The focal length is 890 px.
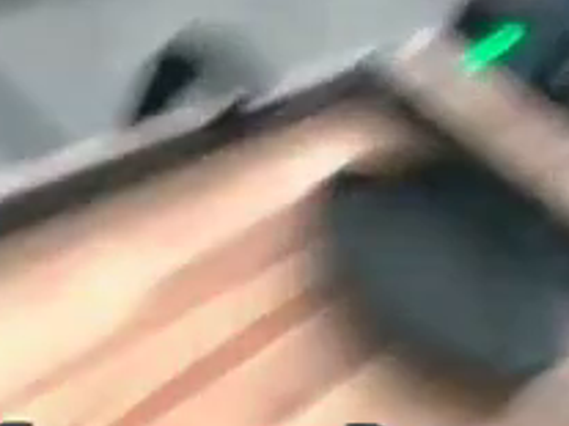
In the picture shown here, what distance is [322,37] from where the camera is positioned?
266.7cm

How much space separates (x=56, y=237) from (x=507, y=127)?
1.494 ft

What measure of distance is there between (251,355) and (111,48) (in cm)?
180.9

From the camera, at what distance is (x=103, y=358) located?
477mm

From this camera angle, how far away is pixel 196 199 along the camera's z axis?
0.61m

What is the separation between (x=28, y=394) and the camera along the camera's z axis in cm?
43.9

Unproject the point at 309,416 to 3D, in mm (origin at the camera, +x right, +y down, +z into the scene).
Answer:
(13, 116, 510)

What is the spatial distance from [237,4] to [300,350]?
2.19 m

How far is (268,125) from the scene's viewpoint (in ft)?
2.31

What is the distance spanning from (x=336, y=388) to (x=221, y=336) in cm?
7.5

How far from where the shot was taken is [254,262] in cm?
58.7

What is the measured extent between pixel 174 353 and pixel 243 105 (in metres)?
0.23

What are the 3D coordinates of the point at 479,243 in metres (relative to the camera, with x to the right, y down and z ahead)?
(0.138, 0.024, 0.687)

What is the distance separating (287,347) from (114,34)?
186.4 centimetres

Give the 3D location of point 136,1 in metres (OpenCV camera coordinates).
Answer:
(-0.407, -0.567, 2.430)

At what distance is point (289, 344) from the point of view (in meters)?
0.55

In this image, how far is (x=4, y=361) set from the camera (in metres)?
0.45

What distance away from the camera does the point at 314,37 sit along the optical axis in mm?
2647
